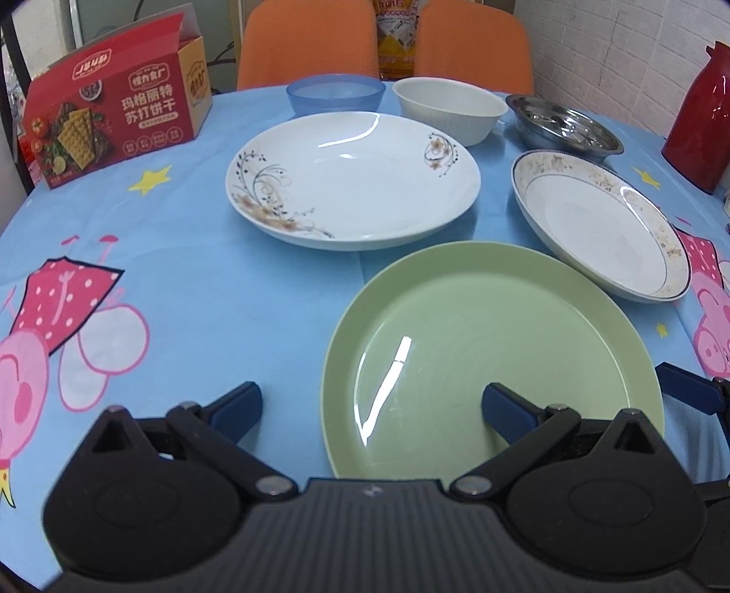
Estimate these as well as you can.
In this image, the depth of the red cracker box at (114, 119) is roughly 10 inches.
The vector from the steel bowl at (563, 125) to the white floral plate at (356, 178) has a length of 11 inches.
The steel bowl at (563, 125) sits 13 inches from the camera.
Along the camera's viewing axis, the green plate at (493, 360) is 7 inches out.
The distance from the camera to the white floral plate at (356, 178) is 10 inches.
As for the spot at pixel (240, 142) and the spot at pixel (550, 65), the farther away is the spot at pixel (550, 65).
